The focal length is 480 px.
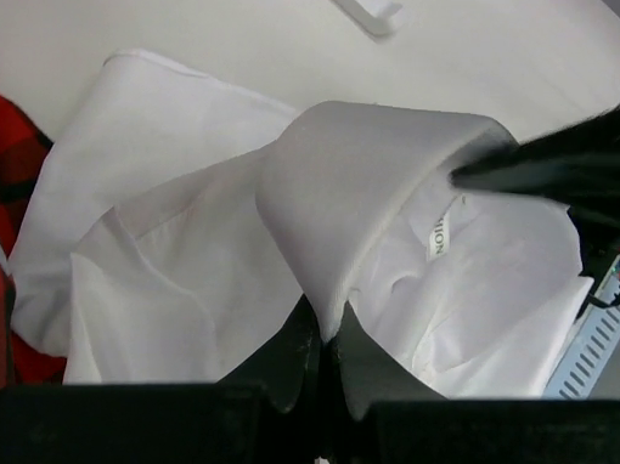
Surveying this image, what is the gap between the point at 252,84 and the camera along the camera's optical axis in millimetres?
419

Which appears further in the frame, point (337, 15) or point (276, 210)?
point (337, 15)

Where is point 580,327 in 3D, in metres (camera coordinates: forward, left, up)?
(0.432, -0.252, -0.089)

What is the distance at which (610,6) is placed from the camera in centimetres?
59.7

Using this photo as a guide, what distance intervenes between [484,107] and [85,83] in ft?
1.21

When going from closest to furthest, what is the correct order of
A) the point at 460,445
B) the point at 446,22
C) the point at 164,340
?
the point at 460,445
the point at 164,340
the point at 446,22

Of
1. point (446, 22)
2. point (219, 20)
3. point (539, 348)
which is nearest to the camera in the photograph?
point (539, 348)

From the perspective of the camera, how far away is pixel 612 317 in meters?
0.44

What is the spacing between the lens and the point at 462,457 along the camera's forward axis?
0.03m

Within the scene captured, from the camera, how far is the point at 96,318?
0.873 feet

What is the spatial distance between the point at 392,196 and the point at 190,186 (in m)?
0.21

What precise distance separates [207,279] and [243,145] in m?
0.14

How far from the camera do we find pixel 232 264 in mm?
303

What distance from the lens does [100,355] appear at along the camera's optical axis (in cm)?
26.6

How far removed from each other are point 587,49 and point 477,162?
1.673 ft

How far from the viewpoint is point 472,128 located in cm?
11.7

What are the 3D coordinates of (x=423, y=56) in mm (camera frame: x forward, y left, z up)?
(473, -113, 175)

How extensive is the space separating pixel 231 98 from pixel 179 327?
0.658 feet

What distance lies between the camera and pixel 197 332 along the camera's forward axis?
292 mm

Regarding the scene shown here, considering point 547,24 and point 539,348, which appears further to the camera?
point 547,24

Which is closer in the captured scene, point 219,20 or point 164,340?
point 164,340

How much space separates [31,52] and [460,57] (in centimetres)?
39.0

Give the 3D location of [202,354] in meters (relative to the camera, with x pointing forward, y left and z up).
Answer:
(0.292, 0.066, -0.075)
